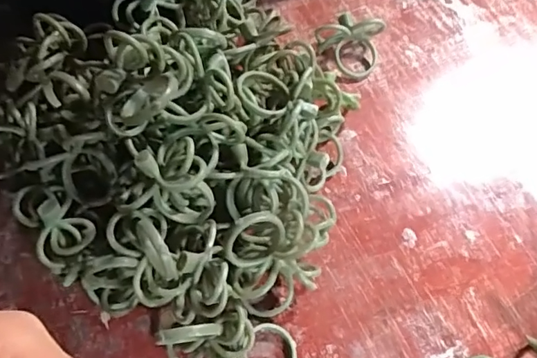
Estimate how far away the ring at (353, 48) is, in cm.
24.6
